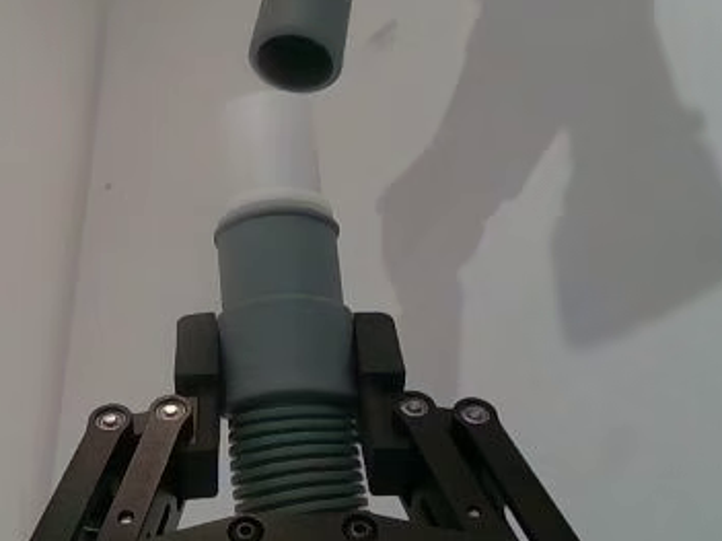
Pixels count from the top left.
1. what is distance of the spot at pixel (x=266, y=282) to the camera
About 17.3 cm
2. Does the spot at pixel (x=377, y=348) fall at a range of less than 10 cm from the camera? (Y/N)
N
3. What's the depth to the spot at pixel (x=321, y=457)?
About 16.1 cm
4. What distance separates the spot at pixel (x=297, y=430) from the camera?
About 16.2 cm
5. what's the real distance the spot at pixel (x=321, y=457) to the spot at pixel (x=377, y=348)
About 2.6 cm
